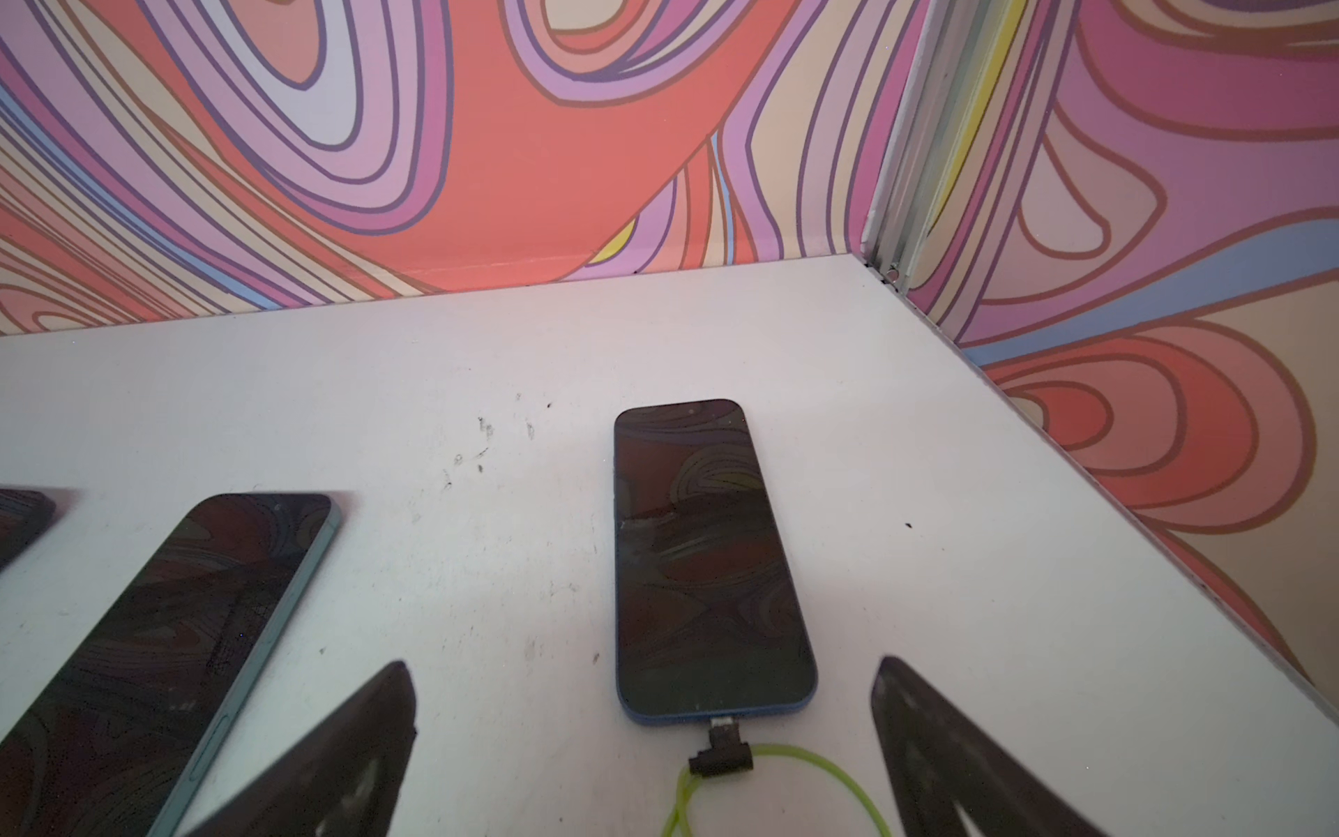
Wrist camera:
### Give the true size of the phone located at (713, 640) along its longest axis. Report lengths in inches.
5.8 in or so.

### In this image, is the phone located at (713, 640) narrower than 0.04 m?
no

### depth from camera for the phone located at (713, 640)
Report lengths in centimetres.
Its depth is about 17.4 cm.

